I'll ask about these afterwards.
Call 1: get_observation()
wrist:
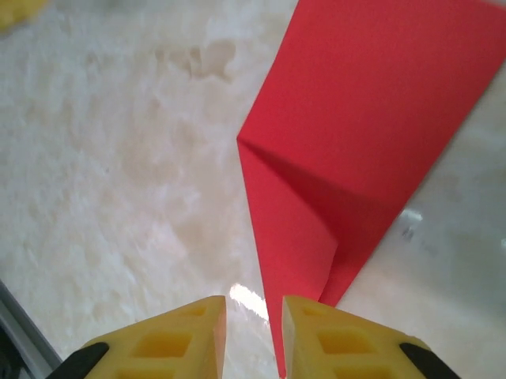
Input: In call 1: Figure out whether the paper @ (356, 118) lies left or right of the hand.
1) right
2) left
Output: 1
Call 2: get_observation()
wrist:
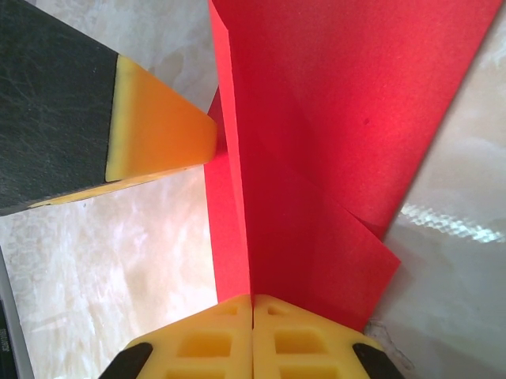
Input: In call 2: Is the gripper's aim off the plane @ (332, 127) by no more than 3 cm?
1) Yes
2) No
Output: 2
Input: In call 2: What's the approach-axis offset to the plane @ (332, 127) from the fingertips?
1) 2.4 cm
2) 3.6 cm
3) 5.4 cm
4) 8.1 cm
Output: 1
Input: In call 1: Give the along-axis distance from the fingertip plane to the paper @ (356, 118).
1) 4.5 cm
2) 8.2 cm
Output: 2
